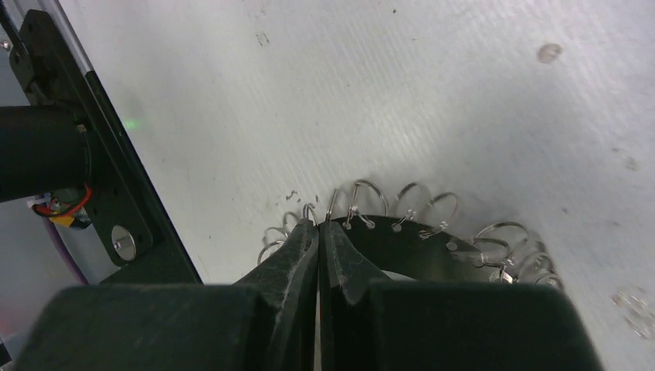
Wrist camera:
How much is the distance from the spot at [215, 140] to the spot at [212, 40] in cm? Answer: 5.7 centimeters
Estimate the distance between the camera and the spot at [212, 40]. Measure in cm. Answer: 18.7 centimeters
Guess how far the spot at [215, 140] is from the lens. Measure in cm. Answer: 20.4 centimeters
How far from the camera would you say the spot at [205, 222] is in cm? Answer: 22.6 centimeters
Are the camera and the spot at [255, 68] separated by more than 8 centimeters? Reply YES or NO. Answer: YES
